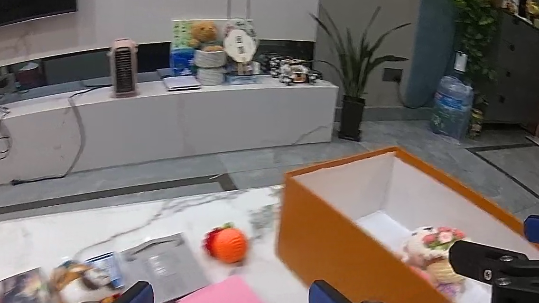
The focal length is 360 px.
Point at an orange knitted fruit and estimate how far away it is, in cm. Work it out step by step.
Pixel: (229, 245)
Endpoints: (206, 234), (247, 253)
Size in pixels = sqrt((247 - 206)**2 + (253 - 234)**2) = 45 px
True size ~ 5.5 cm
Depth = focal length * true size / size in pixels = 360 * 5.5 / 45 = 44.0 cm
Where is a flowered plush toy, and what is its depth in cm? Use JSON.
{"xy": [433, 250], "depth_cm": 35.8}
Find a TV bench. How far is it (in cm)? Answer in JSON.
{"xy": [118, 124], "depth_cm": 140.6}
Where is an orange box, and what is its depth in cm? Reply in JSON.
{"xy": [331, 238], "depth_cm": 34.3}
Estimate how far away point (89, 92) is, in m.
1.439
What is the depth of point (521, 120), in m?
2.191
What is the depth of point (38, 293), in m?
0.342
